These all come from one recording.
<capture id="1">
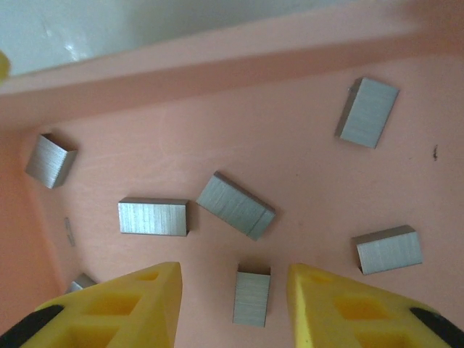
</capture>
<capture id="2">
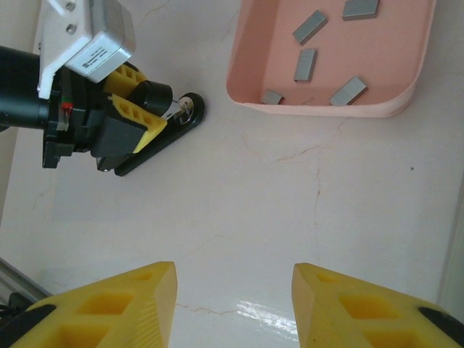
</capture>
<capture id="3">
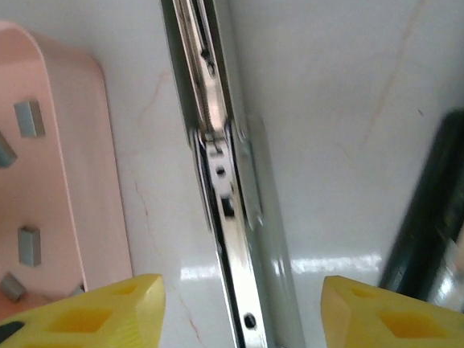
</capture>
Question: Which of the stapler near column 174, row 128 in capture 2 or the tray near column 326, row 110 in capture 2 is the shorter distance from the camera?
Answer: The tray.

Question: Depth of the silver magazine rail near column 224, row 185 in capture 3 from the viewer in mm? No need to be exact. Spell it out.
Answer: One hundred thirty-four millimetres.

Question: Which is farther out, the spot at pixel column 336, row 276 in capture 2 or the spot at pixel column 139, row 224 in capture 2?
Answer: The spot at pixel column 139, row 224 in capture 2.

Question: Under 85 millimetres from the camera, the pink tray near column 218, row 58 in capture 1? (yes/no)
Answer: Yes.

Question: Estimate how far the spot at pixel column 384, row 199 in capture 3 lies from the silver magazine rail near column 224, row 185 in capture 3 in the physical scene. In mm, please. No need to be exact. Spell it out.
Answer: Seventy-three millimetres.

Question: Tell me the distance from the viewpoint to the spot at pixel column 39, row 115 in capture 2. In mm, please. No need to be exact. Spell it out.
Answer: Two hundred five millimetres.

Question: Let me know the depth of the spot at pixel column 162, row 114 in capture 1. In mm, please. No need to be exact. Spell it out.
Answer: One hundred two millimetres.

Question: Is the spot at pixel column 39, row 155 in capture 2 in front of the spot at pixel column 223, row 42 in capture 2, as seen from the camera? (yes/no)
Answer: No.

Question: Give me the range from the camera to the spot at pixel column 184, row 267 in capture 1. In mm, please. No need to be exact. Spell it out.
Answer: One hundred fourteen millimetres.

